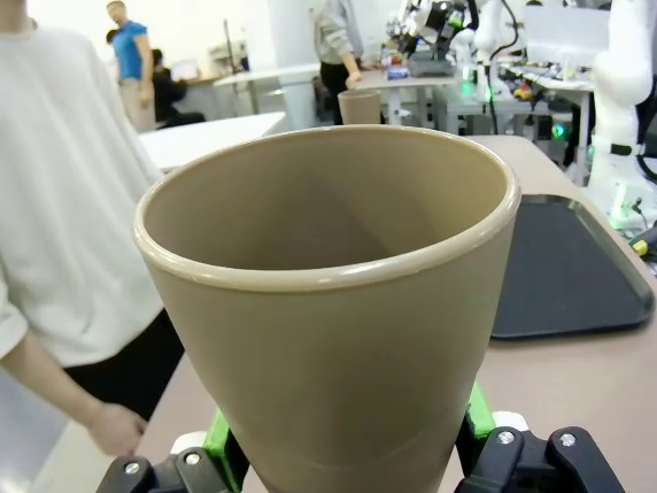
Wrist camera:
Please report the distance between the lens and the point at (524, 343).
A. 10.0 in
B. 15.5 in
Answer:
B
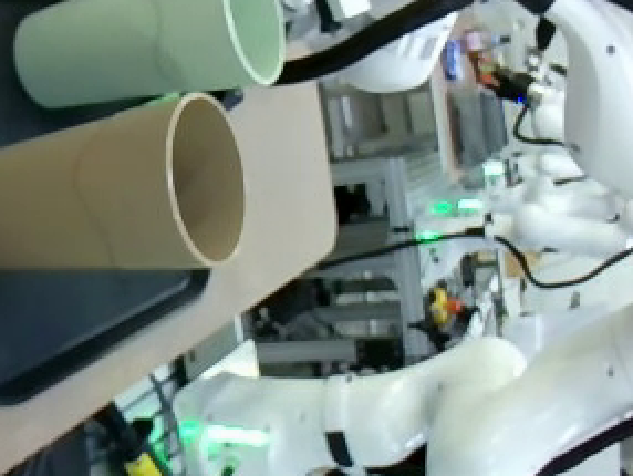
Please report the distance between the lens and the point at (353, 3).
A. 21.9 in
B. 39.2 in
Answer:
A
